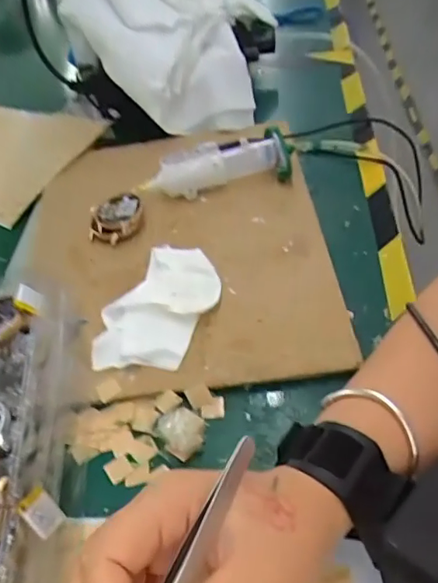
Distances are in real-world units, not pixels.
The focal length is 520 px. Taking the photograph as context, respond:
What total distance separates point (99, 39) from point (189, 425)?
0.45 meters

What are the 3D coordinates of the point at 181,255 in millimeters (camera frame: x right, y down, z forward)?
(-30, -27, 424)

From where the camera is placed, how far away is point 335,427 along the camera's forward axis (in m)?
0.25

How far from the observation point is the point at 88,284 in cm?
42.5

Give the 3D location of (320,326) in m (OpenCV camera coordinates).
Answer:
(0.073, 0.027, 0.374)

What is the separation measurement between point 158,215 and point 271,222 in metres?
0.10

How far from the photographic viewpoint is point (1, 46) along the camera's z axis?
3.953ft

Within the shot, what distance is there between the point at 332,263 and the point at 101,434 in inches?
8.70

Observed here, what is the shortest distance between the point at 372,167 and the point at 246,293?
0.21 metres

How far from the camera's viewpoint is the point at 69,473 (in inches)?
12.48

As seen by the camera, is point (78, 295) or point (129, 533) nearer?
point (129, 533)

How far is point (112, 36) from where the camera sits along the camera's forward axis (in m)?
0.57

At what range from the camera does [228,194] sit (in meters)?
0.49

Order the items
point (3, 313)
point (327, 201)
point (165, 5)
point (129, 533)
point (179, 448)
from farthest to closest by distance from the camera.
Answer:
1. point (165, 5)
2. point (327, 201)
3. point (3, 313)
4. point (179, 448)
5. point (129, 533)

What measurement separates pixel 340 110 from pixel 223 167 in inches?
13.98

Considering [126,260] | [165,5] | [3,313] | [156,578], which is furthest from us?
[165,5]

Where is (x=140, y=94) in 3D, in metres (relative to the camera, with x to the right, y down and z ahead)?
(-0.081, -0.200, 0.577)

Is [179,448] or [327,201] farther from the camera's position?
[327,201]

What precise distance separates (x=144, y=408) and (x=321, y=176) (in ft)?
1.00

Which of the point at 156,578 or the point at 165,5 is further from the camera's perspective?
the point at 165,5

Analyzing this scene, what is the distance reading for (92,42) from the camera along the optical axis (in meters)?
0.60

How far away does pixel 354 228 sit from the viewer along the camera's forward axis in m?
0.46

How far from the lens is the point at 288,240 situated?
44.3 cm
